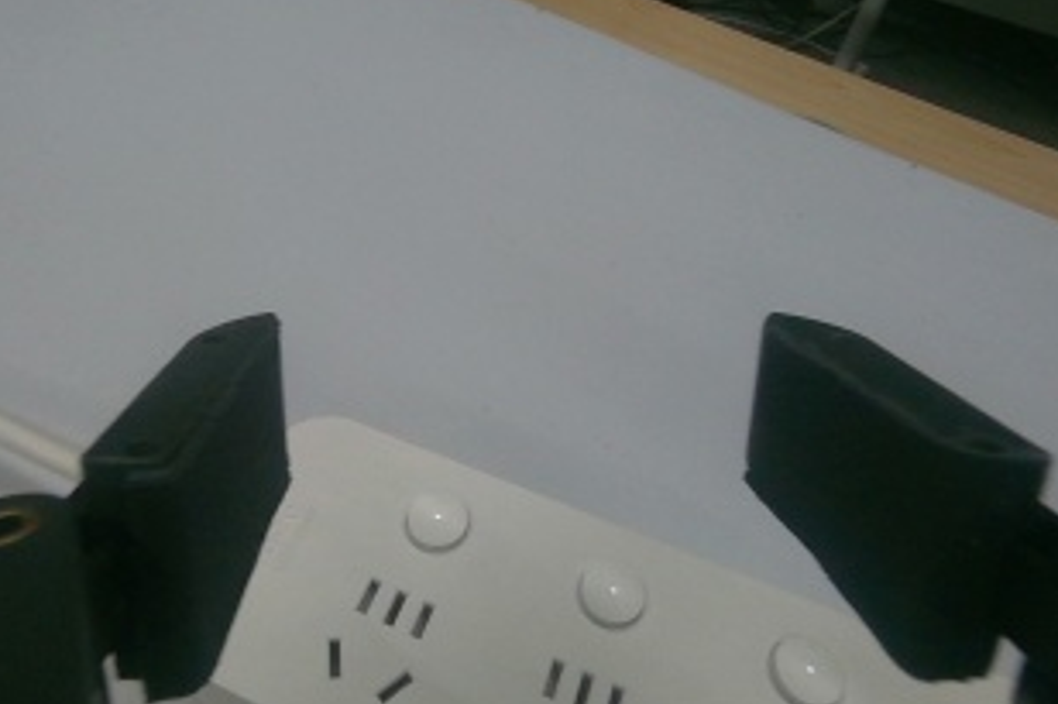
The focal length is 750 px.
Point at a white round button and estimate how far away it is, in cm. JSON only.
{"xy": [609, 588], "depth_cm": 16.1}
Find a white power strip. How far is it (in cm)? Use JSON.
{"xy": [458, 606], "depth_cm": 15.9}
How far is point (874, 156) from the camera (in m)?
0.33
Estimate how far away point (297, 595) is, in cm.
15.8
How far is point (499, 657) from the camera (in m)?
0.15
